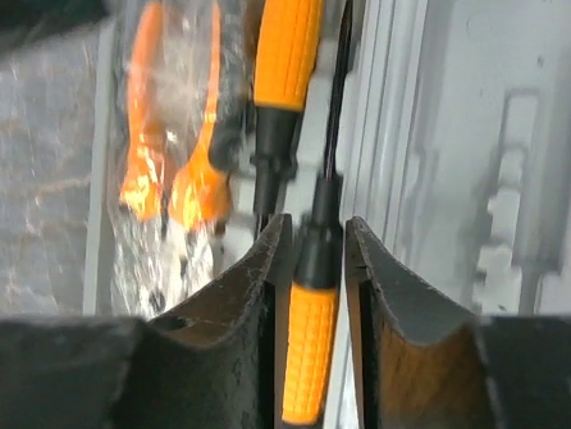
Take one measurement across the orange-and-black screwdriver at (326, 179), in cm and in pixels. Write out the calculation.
True span ≈ 15.7 cm
Endpoints: (301, 425), (344, 6)
Apparent span = √((344 − 301)² + (425 − 6)²) = 421 px
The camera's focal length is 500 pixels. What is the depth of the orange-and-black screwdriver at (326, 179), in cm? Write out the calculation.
Distance from the camera = focal length × true span / apparent span = 500 × 15.7 / 421 = 18.6 cm
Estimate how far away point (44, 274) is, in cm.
25.8
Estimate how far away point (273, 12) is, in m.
0.18
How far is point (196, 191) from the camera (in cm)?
19.9
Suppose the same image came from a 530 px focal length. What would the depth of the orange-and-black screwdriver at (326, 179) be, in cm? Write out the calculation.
Distance from the camera = focal length × true span / apparent span = 530 × 15.7 / 421 = 19.8 cm
